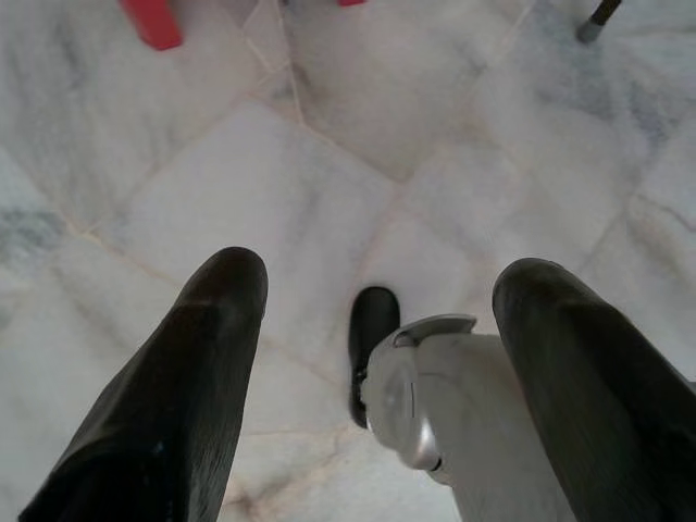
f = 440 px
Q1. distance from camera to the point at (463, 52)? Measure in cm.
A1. 63.4 centimetres

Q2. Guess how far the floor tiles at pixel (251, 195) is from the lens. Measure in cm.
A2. 63.3 centimetres

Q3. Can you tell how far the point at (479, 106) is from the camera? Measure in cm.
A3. 63.4 centimetres

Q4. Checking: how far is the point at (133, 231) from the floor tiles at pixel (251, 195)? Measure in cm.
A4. 18.0 centimetres

